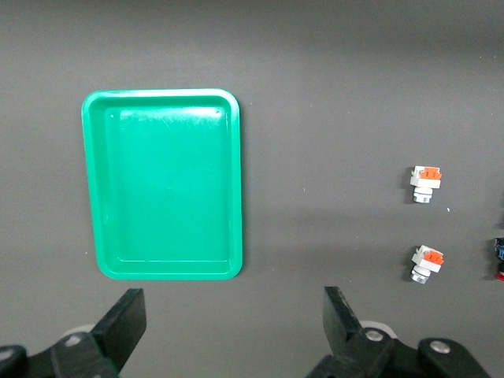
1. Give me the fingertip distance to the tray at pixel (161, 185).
42.3 centimetres
